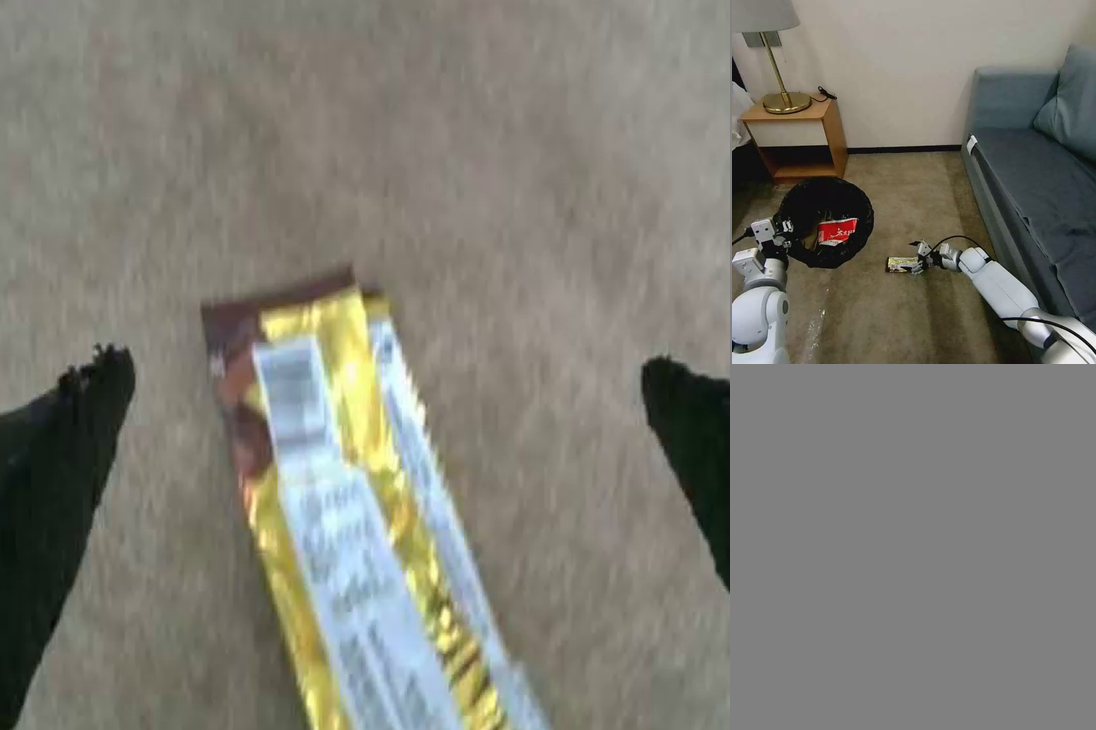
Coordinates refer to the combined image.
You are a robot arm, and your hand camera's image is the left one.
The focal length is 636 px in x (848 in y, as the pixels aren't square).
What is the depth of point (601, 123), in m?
0.355
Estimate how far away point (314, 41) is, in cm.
33.8
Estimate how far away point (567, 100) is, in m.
0.359
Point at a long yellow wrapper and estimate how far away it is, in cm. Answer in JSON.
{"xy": [367, 542], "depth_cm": 21.3}
